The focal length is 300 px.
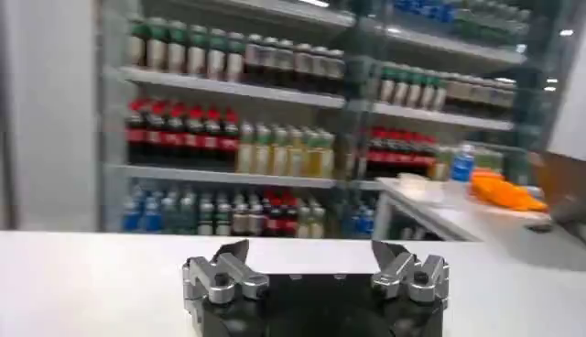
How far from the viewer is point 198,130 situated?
1206 millimetres

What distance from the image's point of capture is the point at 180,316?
0.359 meters

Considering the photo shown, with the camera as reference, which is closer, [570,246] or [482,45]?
[570,246]

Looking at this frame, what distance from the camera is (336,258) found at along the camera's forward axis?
0.546 metres

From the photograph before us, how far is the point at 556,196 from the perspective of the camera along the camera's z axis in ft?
2.913

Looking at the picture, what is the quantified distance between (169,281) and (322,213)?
1031 mm

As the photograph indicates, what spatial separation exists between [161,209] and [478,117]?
162.5cm

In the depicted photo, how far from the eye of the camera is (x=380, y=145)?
1.438m

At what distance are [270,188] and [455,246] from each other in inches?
37.55

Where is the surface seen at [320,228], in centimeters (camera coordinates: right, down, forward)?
(12.1, 26.1, 140.8)

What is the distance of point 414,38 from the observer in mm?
1376

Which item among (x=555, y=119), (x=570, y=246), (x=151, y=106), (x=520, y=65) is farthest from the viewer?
(x=555, y=119)

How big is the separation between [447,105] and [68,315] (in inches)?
65.76

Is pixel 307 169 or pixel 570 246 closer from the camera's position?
pixel 570 246

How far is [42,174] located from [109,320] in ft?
4.814

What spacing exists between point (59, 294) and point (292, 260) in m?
0.324

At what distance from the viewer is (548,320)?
44.8 cm

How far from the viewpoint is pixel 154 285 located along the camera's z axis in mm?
409

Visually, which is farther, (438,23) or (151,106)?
(438,23)

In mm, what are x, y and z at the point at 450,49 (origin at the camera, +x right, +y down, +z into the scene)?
(760, -593, 1453)

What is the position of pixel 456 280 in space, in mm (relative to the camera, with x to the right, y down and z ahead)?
(284, 190, 525)

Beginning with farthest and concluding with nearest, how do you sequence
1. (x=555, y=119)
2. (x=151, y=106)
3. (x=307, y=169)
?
(x=555, y=119) > (x=307, y=169) > (x=151, y=106)

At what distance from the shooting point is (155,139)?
1.164 m
